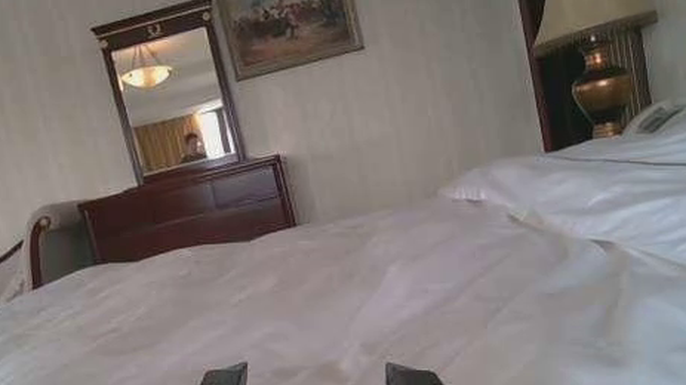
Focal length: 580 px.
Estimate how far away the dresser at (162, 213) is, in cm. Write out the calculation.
Physical size ~ 115.3 cm
Edge pixels: (86, 227), (288, 191)
Apparent size = sqrt((288 - 86)**2 + (227 - 191)**2) = 205 px
Distance from the camera = focal length * physical size / apparent size = 580 * 115.3 / 205 = 326.2 cm
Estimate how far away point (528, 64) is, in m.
3.463
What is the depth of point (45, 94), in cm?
363.1
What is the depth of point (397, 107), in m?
3.552
